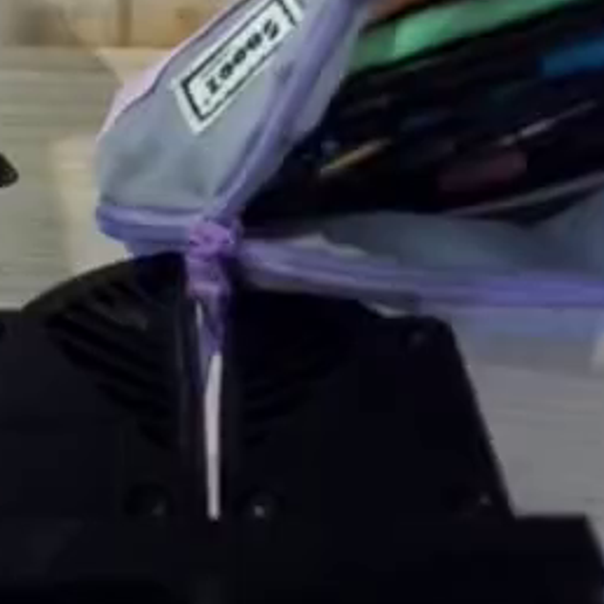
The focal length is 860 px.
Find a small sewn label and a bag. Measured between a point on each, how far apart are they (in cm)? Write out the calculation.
Small sewn label: at (232, 62), depth ≈ 22.1 cm
Bag: at (197, 132), depth ≈ 22.0 cm
Difference in the image plane ≈ 2.0 cm
Depth difference = 22.1 − 22.0 = 0.1 cm
Total distance = √(difference in the image plane² + depth difference²) = √(2.0² + 0.1²) = 2.0 cm
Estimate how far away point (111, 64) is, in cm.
28.1
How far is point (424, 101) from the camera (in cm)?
22.0
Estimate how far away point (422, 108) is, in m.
0.221
